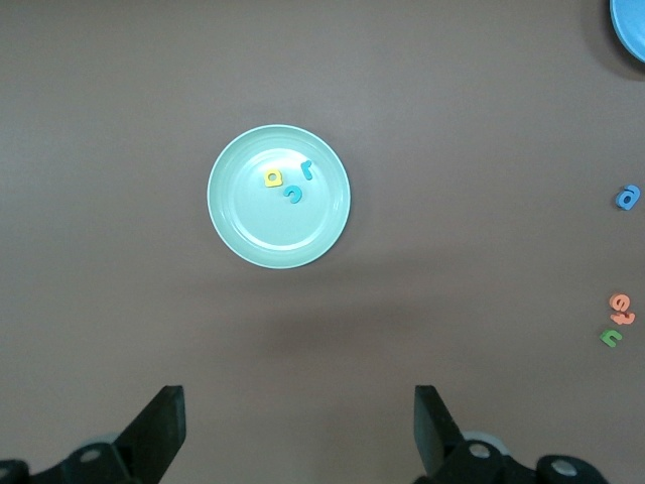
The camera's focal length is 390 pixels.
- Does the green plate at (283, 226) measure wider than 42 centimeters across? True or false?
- False
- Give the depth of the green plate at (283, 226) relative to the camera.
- Roughly 55.8 centimeters
